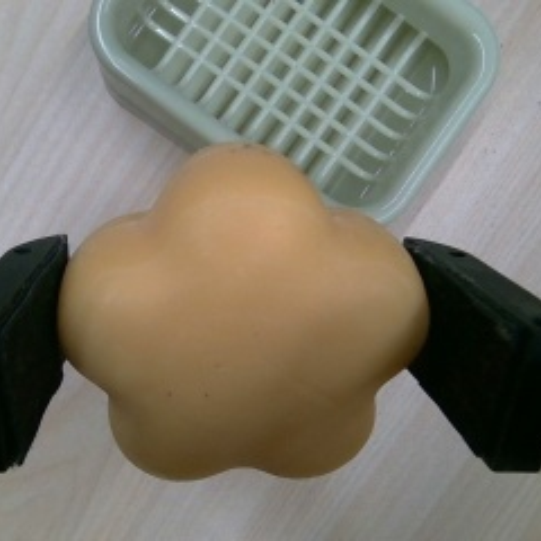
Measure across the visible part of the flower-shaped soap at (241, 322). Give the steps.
Physical size ≈ 5.2 cm
Endpoints: (152, 207), (347, 458)
Size in the image = √((347 - 152)² + (458 - 207)²) = 318 px
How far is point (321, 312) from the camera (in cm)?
7.0
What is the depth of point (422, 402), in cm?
19.1
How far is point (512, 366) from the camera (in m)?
0.069
